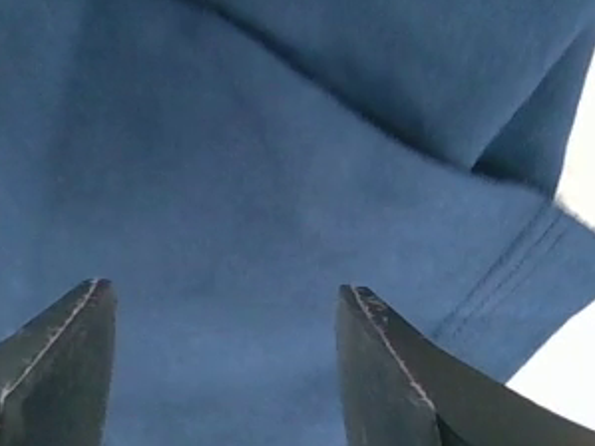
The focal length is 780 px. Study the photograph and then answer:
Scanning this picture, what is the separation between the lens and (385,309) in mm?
132

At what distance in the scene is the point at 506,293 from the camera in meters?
0.188

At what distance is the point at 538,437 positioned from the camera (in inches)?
3.12

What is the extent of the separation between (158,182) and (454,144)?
0.212ft

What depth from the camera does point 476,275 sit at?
0.186 metres

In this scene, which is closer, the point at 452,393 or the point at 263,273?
the point at 452,393

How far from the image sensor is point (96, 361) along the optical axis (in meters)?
0.130

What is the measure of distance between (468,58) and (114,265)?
0.092 meters

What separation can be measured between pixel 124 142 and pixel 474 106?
0.243 ft

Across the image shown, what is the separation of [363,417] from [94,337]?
0.045 metres

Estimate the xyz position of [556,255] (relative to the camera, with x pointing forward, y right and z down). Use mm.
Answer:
(182, 58, 7)

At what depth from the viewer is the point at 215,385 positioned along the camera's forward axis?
202 mm

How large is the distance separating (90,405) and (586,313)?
0.448ft

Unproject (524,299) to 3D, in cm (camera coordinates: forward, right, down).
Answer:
(18.9, 5.3, 1.8)

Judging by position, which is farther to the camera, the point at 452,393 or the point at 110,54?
the point at 110,54

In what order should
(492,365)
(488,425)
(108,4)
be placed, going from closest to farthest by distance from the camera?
(488,425)
(108,4)
(492,365)

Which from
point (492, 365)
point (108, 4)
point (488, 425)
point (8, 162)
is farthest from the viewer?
point (492, 365)

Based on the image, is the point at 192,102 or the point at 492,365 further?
the point at 492,365

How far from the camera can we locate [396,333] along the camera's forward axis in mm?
117

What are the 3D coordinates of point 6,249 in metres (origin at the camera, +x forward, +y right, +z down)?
(0.185, -0.071, 0.007)

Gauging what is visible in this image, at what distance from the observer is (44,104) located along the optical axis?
16.2 cm

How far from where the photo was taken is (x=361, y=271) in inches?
7.27
